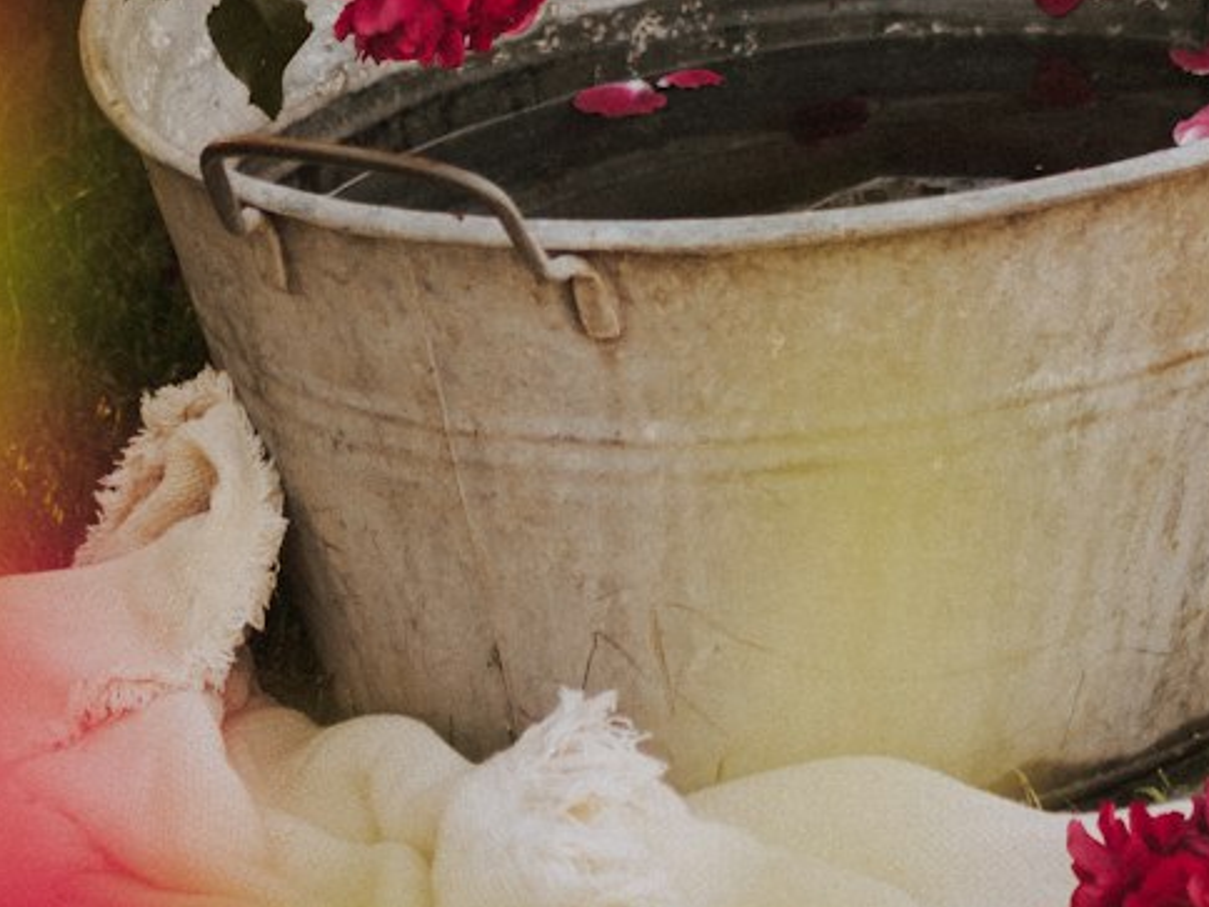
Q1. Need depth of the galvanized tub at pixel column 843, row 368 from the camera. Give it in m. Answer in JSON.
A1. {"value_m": 1.89}

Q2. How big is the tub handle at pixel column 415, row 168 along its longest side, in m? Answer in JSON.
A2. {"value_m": 0.17}

